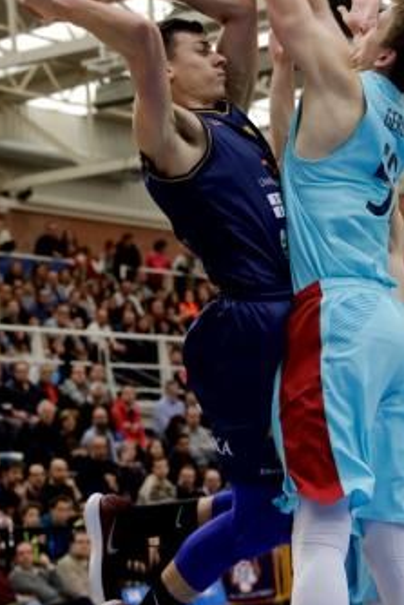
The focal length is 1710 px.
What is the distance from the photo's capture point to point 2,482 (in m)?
16.1

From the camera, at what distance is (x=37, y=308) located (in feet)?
74.4

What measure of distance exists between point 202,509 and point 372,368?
4.37 feet

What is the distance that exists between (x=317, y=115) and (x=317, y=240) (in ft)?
1.06

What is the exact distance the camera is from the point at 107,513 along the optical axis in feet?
18.1

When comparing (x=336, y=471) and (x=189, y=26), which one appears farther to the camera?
(x=189, y=26)

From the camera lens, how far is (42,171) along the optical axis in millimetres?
30670

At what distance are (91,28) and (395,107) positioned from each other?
33.9 inches

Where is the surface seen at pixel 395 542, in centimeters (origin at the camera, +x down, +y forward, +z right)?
(59, 421, 48)

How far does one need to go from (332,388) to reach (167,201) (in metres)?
0.73

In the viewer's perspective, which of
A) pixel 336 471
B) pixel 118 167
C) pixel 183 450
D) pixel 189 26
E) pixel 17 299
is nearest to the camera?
pixel 336 471

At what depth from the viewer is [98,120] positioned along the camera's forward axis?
3141 centimetres

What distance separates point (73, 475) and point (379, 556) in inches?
502

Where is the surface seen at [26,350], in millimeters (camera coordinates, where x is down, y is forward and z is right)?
(606, 21639, -2223)

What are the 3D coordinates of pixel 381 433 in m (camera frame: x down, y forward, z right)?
(0.33, 4.29, 0.45)

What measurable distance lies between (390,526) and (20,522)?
37.5 feet

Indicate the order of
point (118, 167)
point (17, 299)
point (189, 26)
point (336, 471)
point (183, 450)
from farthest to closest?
1. point (118, 167)
2. point (17, 299)
3. point (183, 450)
4. point (189, 26)
5. point (336, 471)

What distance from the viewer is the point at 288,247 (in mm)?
4476

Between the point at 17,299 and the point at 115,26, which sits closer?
the point at 115,26

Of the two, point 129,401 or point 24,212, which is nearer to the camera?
point 129,401

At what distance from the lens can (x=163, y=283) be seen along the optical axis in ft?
90.6

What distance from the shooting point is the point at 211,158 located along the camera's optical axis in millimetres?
4493

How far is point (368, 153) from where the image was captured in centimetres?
442
